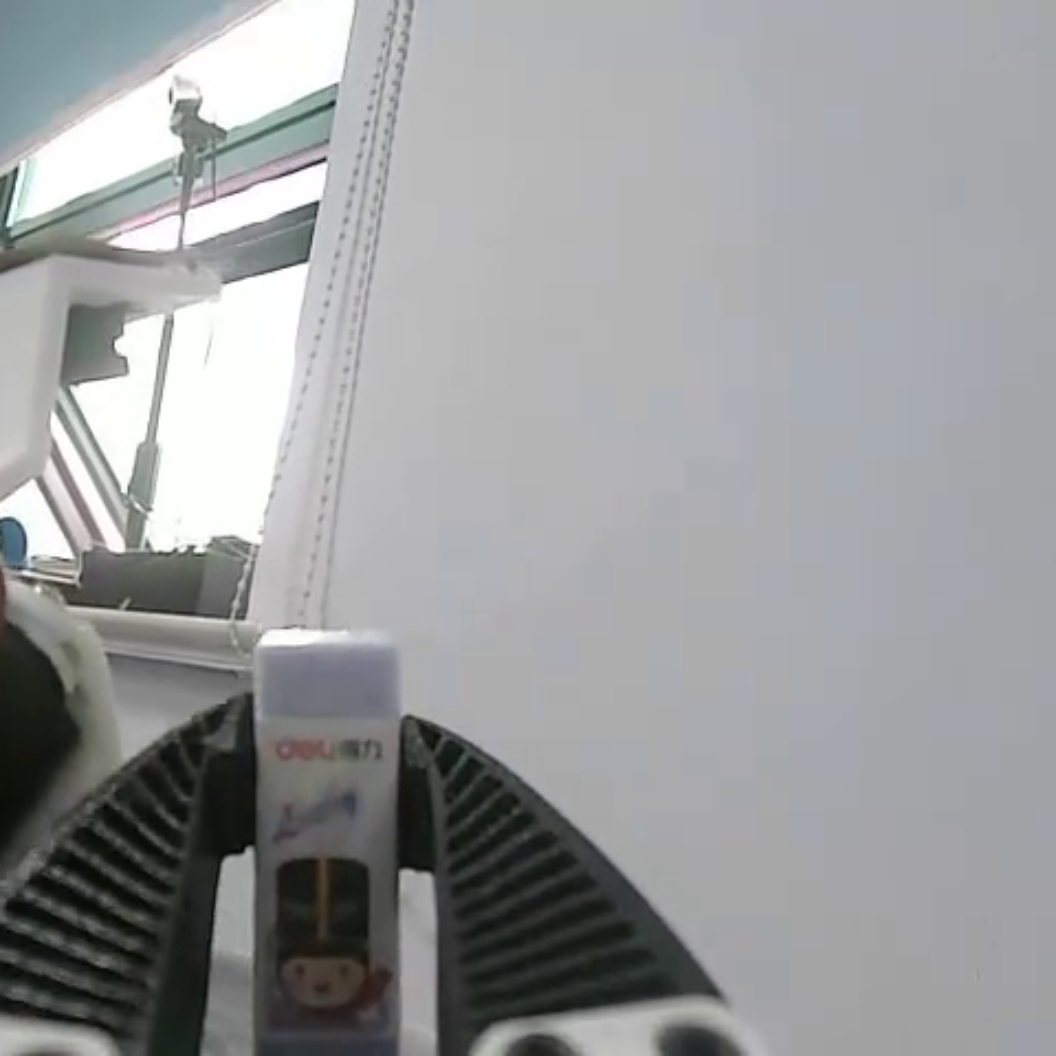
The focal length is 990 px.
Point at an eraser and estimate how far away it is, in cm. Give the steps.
Pixel: (326, 861)
Endpoints: (256, 842), (397, 842)
Apparent size = 397 - 256 = 141 px
Real size ≈ 1.8 cm
Depth = focal length · real size / apparent size = 990 · 1.8 / 141 = 12.6 cm
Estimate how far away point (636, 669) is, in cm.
49.7
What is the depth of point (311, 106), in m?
1.164
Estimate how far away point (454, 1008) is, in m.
0.081
